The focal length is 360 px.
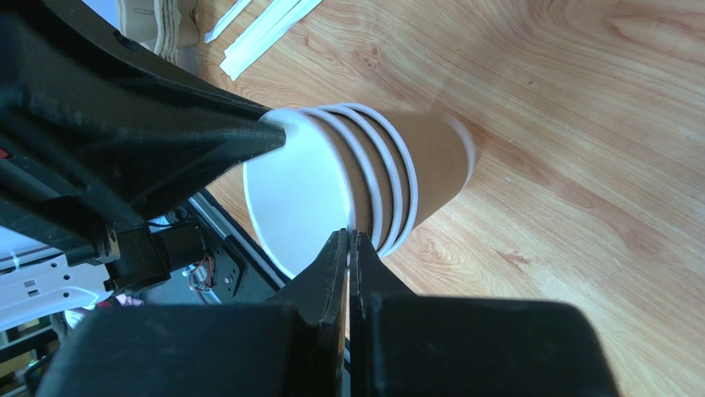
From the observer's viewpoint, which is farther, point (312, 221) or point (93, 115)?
point (312, 221)

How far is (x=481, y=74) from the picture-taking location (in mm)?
244

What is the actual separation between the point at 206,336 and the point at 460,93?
25.9 cm

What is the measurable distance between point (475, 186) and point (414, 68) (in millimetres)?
102

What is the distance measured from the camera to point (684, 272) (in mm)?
202

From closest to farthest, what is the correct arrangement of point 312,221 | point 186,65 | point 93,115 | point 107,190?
point 93,115, point 107,190, point 312,221, point 186,65

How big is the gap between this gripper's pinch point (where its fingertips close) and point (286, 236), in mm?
51

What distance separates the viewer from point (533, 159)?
0.24m

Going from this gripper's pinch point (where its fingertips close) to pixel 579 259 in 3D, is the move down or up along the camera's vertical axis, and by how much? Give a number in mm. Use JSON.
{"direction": "down", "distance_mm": 25}

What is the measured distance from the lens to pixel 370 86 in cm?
30.2

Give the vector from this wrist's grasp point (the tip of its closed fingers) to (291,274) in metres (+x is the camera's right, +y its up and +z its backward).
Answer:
(-0.029, -0.023, -0.035)

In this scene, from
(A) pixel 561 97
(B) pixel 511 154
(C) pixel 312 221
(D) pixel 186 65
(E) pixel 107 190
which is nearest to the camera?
(E) pixel 107 190

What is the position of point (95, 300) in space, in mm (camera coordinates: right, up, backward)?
(-282, -115, -392)

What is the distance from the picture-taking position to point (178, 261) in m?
0.50

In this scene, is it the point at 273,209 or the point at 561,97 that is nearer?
the point at 273,209

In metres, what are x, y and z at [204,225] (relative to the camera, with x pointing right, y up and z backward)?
(-0.212, -0.042, -0.523)

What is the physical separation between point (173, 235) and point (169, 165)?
0.39 meters

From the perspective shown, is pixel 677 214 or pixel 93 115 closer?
pixel 93 115

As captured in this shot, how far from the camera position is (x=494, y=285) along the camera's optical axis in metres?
0.28

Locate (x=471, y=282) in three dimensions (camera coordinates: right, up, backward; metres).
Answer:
(0.100, -0.069, -0.287)

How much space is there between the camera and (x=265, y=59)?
0.37 m

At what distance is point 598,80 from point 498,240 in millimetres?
121

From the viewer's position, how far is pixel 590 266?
231mm

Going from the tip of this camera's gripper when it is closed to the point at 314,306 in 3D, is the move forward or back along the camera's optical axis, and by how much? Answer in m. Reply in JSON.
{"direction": "back", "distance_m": 0.076}

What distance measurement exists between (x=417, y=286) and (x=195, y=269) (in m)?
0.40

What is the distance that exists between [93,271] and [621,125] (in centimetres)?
50.3

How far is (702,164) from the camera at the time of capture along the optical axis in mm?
187
